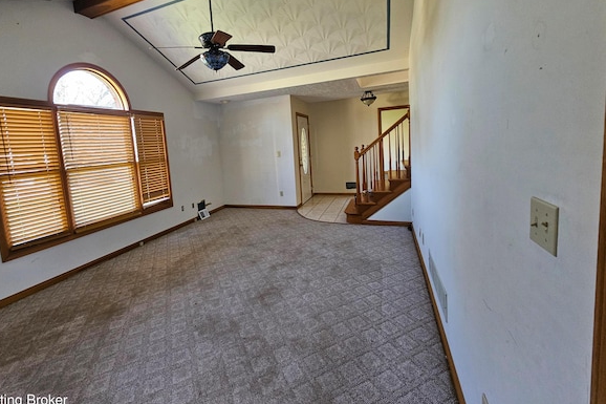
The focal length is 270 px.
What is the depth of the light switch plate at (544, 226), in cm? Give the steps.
Opposite edges: (531, 197), (555, 256)
True size ≈ 16.1 cm
Apparent size = √((555 − 531)² + (256 − 197)²) = 64 px
Distance = focal length × true size ÷ apparent size = 270 × 16.1 ÷ 64 = 67.9 cm
